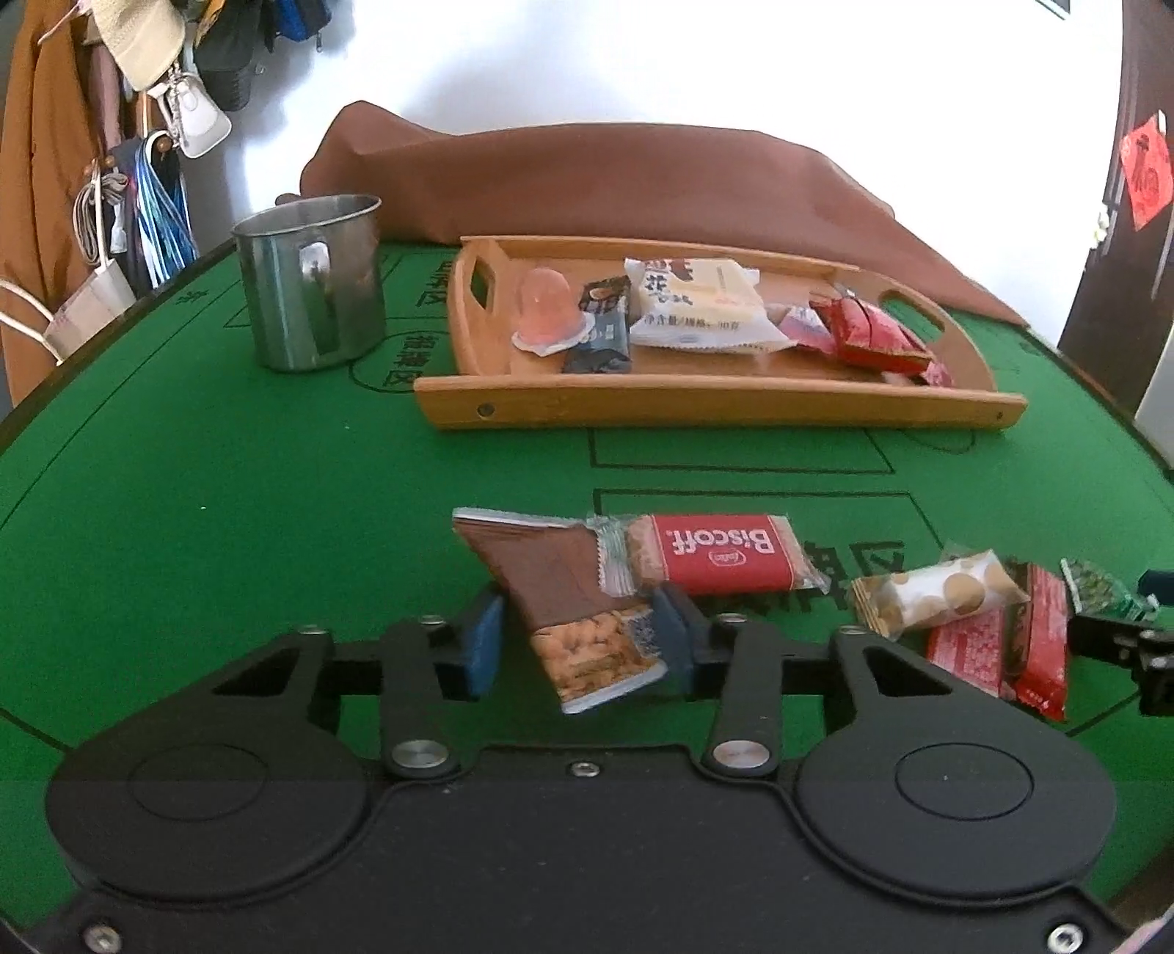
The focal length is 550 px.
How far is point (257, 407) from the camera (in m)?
0.261
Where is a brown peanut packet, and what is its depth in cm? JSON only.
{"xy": [573, 609], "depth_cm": 14.6}
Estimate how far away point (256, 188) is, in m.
0.869
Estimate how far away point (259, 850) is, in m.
0.038
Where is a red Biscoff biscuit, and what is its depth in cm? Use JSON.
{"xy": [715, 553], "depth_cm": 18.2}
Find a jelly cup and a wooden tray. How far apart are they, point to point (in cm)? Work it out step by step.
Jelly cup: pixel (547, 309), depth ≈ 29.1 cm
Wooden tray: pixel (704, 400), depth ≈ 25.4 cm
Offset in the image plane ≈ 9.4 cm
Depth offset = 29.1 - 25.4 = 3.7 cm
Straight-line distance = sqrt(offset in the image plane^2 + depth offset^2) = sqrt(9.4^2 + 3.7^2) = 10.1 cm
